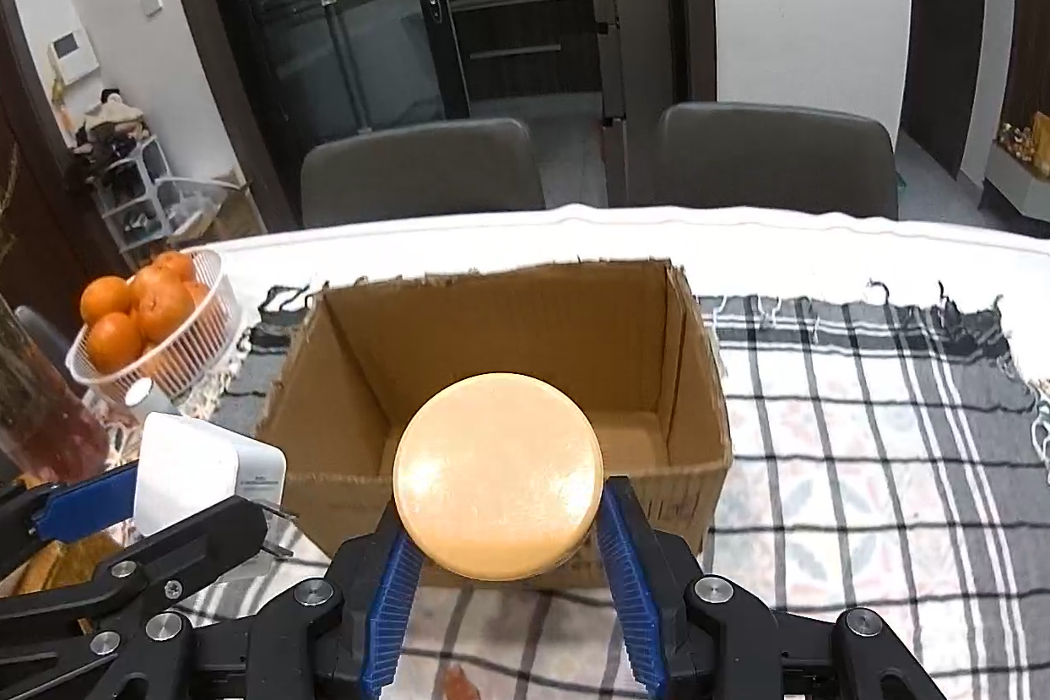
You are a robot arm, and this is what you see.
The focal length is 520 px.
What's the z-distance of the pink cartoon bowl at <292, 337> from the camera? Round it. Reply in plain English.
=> I don't see any pink cartoon bowl in this image.
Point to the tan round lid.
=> <499, 474>
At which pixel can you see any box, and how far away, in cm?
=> <503, 335>, 35 centimetres
